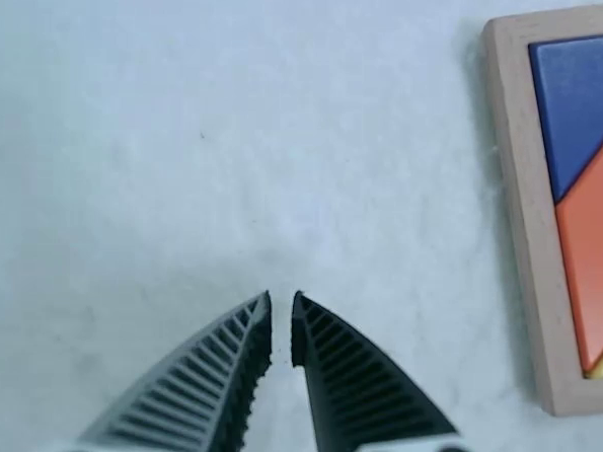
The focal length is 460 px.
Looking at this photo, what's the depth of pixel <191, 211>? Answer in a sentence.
The photo places pixel <191, 211> at a depth of 14.7 cm.

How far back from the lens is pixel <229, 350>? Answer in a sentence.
The camera's distance to pixel <229, 350> comes out to 10.6 cm.

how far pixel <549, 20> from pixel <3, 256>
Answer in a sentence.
The vector from pixel <549, 20> to pixel <3, 256> has a length of 18.6 cm.

